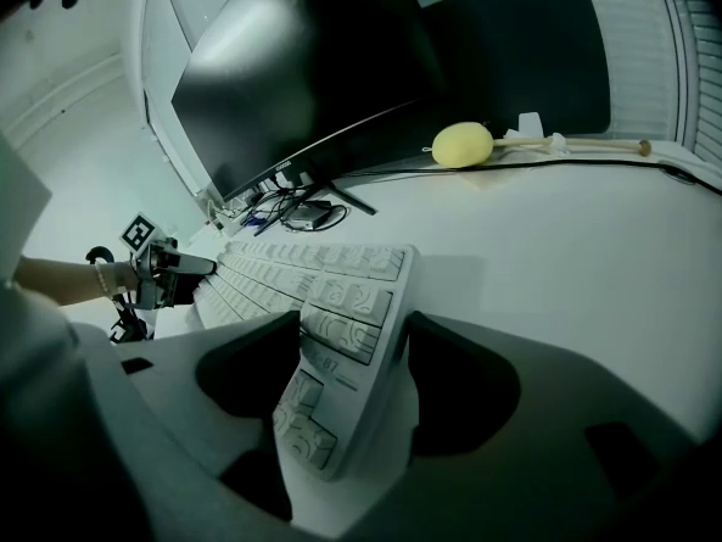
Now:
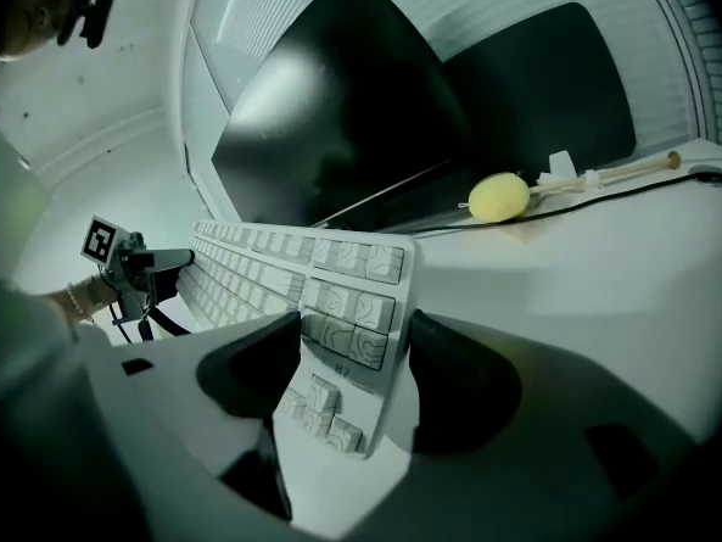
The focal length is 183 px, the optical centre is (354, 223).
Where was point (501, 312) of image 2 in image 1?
[450, 247]
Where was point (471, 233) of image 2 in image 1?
[432, 178]
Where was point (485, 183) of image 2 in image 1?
[450, 130]
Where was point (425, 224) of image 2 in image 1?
[387, 166]
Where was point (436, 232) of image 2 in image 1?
[398, 175]
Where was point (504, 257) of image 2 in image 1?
[460, 200]
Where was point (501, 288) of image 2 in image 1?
[452, 226]
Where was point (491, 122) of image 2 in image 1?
[464, 73]
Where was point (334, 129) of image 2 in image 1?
[300, 65]
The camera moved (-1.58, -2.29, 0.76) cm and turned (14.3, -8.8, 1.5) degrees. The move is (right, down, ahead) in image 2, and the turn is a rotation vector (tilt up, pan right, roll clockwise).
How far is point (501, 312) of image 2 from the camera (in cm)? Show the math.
Same point in image 1: (450, 247)
Lens distortion: too large to triangulate
Depth ≈ 13.5 cm
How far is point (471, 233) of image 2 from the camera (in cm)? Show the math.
Same point in image 1: (432, 178)
Lens distortion: too large to triangulate
Depth ≈ 26.0 cm
